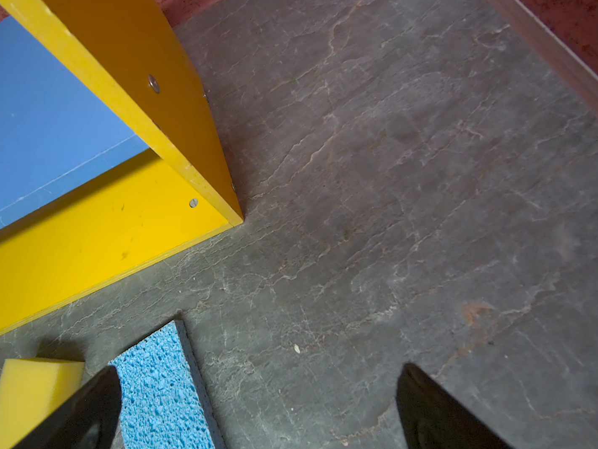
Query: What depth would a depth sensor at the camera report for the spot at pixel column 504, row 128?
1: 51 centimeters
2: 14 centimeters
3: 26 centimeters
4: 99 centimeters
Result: 3
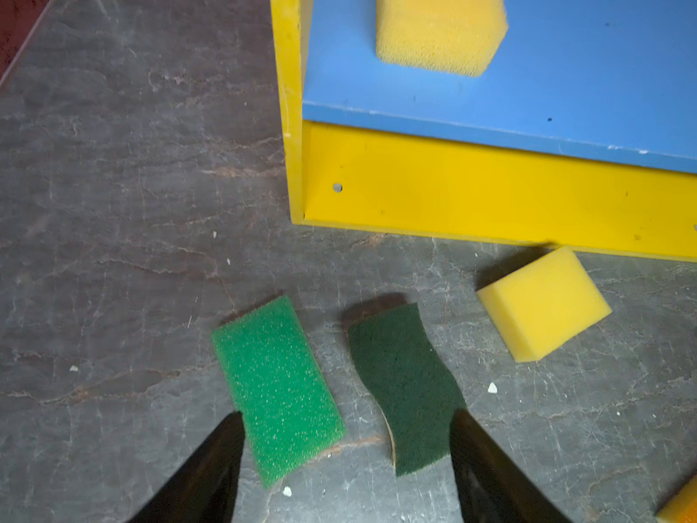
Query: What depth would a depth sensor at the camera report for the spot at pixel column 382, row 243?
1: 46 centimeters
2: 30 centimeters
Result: 2
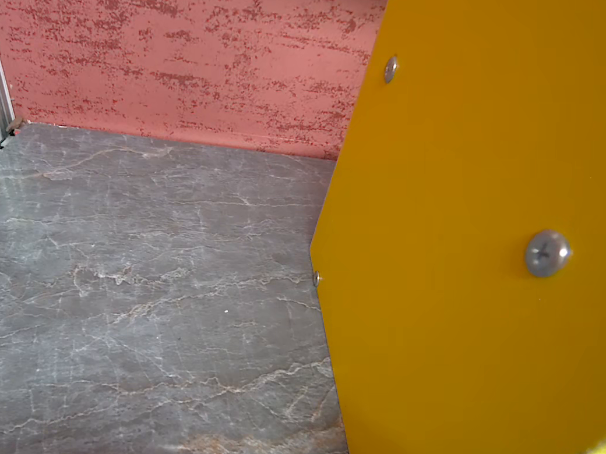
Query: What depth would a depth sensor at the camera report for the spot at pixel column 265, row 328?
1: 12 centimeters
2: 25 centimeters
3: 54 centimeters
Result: 2
